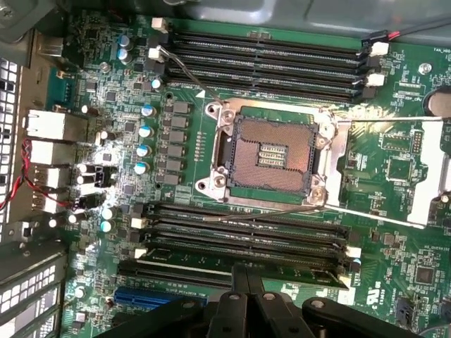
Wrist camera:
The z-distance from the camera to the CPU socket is 20.1 cm.
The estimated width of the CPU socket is 5.7 cm.
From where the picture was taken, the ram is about 19.6 cm away.
